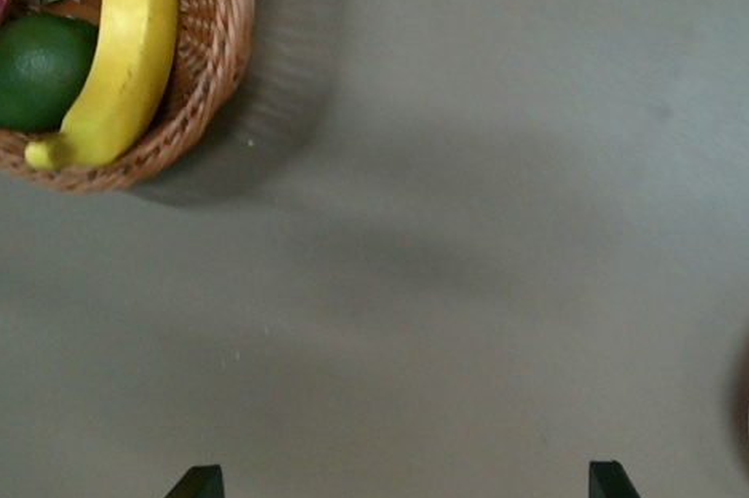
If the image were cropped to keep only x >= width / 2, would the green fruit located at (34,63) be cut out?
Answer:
yes
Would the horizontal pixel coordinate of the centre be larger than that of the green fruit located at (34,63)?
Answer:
yes
